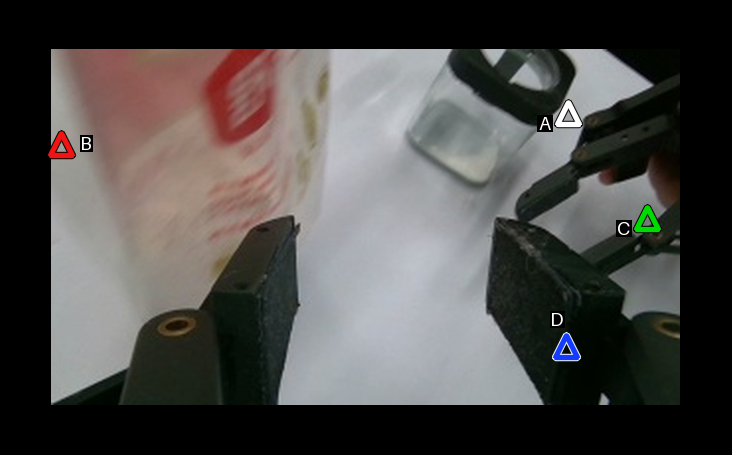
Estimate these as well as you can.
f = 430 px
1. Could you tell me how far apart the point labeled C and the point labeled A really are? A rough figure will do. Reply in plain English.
As the crow flies, the point labeled C to the point labeled A is 0.12 metres.
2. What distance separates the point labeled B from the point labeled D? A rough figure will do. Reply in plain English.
The point labeled D lies at a distance from the point labeled B of about 0.26 metres.
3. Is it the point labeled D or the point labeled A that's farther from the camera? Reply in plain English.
Of the point labeled D and the point labeled A, the more remote from the camera is the point labeled A.
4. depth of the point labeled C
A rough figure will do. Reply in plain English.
Seen from the camera, the point labeled C lies at a depth of 0.37 metres.
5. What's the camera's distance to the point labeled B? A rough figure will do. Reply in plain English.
Looking through the camera, the point labeled B is about 0.23 metres away.
